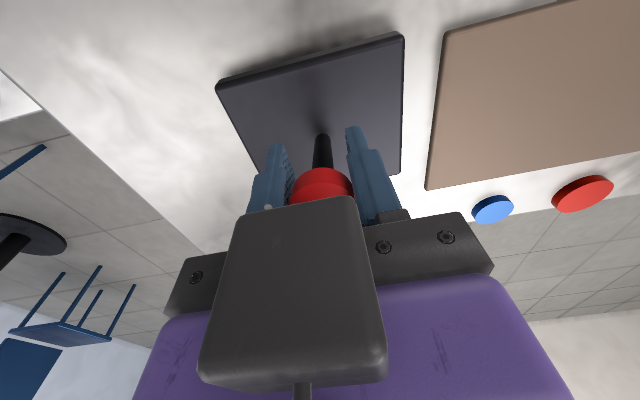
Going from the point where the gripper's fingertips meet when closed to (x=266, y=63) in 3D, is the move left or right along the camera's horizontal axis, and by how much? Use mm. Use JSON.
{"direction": "left", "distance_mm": 45}

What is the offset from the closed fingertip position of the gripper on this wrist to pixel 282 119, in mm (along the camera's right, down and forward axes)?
(-34, -43, 59)

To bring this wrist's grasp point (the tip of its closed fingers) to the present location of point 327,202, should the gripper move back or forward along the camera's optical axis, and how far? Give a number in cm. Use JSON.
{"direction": "back", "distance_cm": 9.9}

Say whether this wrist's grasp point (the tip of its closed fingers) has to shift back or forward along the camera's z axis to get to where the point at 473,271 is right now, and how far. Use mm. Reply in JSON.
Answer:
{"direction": "back", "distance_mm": 96}

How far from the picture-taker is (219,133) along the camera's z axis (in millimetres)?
245

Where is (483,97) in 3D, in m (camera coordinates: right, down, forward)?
(0.156, -0.098, 0.221)

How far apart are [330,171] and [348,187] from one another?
0.013 m

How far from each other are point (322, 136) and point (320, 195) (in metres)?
0.122

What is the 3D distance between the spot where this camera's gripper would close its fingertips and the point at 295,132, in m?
0.080

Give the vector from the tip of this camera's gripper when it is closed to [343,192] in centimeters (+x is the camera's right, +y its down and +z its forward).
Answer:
(1.2, 2.8, -4.7)

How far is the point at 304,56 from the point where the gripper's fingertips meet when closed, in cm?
9.6

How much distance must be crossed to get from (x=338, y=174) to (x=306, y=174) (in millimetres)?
17

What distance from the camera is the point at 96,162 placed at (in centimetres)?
113.9

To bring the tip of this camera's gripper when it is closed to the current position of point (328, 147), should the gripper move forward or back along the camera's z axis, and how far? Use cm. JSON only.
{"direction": "forward", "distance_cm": 3.5}

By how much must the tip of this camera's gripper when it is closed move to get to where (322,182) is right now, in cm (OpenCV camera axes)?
(0.2, 2.3, -4.8)

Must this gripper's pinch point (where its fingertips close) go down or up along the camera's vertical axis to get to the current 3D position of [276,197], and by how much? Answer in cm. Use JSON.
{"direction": "down", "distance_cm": 3.0}

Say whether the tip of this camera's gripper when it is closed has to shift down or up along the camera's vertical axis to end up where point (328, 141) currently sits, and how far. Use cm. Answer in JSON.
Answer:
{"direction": "up", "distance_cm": 2.1}

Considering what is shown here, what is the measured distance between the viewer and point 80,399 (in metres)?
2.554

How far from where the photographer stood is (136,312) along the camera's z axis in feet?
8.090

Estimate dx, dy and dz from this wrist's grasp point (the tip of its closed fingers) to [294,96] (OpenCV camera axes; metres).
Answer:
(-0.021, -0.058, 0.045)
